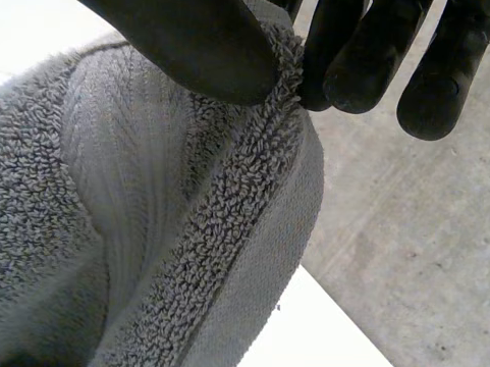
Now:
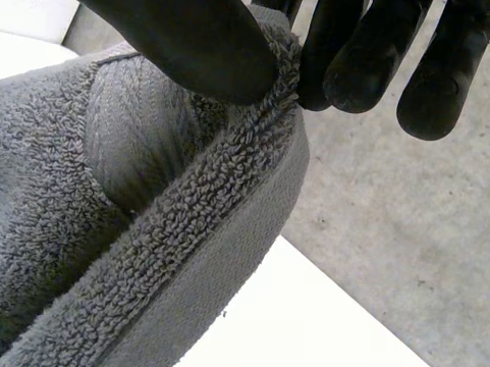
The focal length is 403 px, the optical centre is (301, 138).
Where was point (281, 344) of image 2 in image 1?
out of view
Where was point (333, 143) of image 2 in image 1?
[461, 248]
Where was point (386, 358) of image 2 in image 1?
out of view
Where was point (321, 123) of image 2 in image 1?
[445, 221]
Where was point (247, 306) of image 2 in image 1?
out of view
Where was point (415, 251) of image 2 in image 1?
out of view
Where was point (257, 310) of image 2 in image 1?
out of view
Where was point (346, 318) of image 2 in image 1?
out of view
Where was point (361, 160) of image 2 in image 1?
out of view
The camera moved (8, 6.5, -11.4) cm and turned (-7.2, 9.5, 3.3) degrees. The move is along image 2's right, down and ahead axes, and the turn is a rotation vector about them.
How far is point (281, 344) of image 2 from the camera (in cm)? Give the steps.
Match in image 1: out of view, so can't triangulate
Depth by eye ≈ 54.1 cm
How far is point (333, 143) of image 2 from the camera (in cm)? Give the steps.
Match in image 1: (461, 248)
Lens distortion: small
With the camera's turn undone = (461, 248) rotated by (7.2, -9.5, -3.3) degrees = (389, 184)
Parallax in x = 389 - 333 = 56 px
Pixels from centre = 389 - 301 = 88 px
Depth = (focal length * move right - pixels from centre * move ahead) / parallax = (403 * 8 - 88 * (-11.4)) / 56 = (3224 - (-1003.2)) / 56 = 4227.2 / 56 = 75.5 cm
